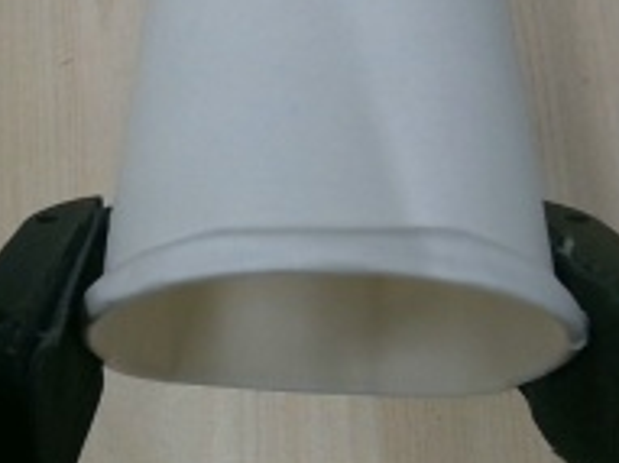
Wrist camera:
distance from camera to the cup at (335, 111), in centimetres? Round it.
6 centimetres
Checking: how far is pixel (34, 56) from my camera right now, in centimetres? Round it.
20 centimetres
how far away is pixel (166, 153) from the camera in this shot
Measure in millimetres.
66 millimetres
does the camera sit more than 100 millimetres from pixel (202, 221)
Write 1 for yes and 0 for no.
0
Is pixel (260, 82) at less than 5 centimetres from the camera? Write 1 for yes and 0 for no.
0
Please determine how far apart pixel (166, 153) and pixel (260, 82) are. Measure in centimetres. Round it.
1 centimetre
